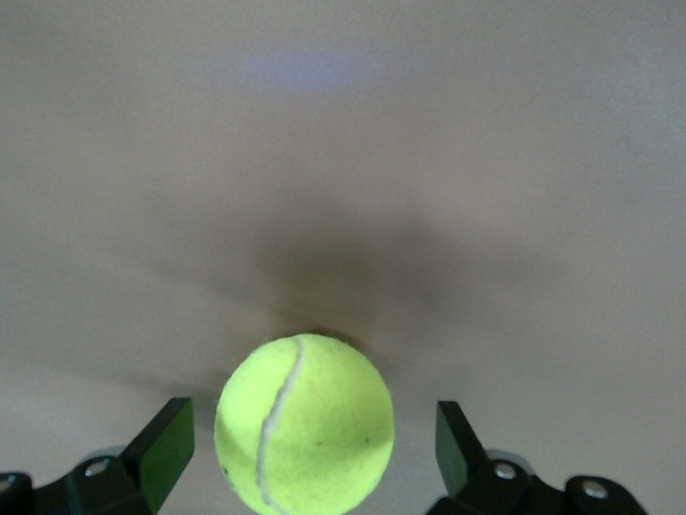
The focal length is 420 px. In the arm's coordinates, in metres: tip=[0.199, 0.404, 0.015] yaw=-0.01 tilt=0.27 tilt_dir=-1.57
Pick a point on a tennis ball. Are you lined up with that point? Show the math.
Tennis ball: pixel (306, 424)
Spot straight below the gripper: (318, 410)
Gap right in the image ≈ -0.003 m
Gap up in the image ≈ 0.009 m (measured parallel to the ground, though from here the point appears below the landing spot)
Image right, in the arm's axes = (cos(yaw), sin(yaw)) = (cos(-0.01), sin(-0.01)) = (1.000, -0.010)
Image up, in the arm's axes = (-sin(yaw), cos(yaw)) = (0.010, 1.000)
Move = gap right * image right + gap up * image up = -0.003 * (1.000, -0.010) + 0.009 * (0.010, 1.000) = (-0.003, 0.009) m
Goal = tip + move = (0.199, 0.404) + (-0.003, 0.009) = (0.196, 0.413) m
Distance to move = sqrt((-0.003)^2 + 0.009^2) = 0.009 m
Lined up (within 0.02 m)? 0.009 < 0.02, so yes
